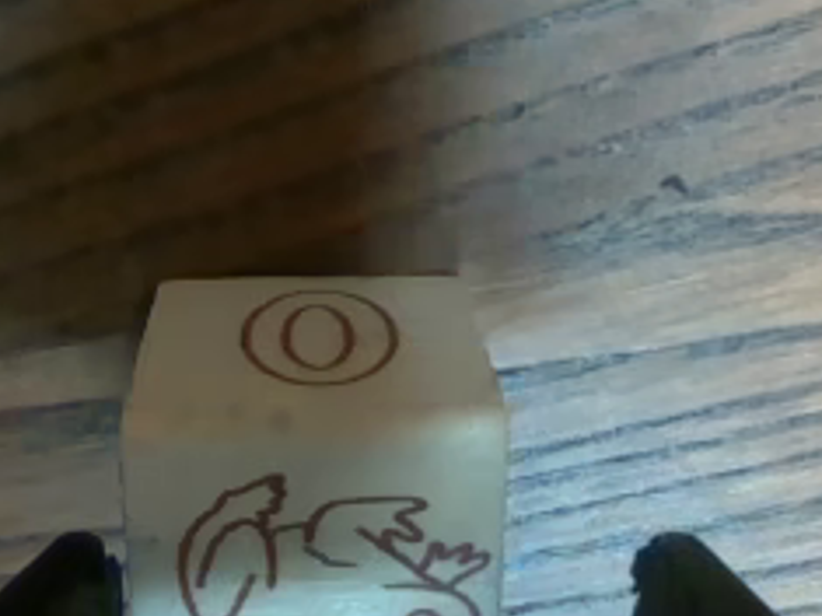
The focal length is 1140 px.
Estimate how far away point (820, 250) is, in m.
0.12
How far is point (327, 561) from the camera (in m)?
0.09
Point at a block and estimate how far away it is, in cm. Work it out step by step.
Pixel: (313, 414)
Opposite edges: (127, 502), (501, 502)
Size in pixels = 501 - 127 = 374 px
Real size ≈ 2.9 cm
Depth = focal length * real size / size in pixels = 1140 * 2.9 / 374 = 8.8 cm
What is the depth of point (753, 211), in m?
0.12
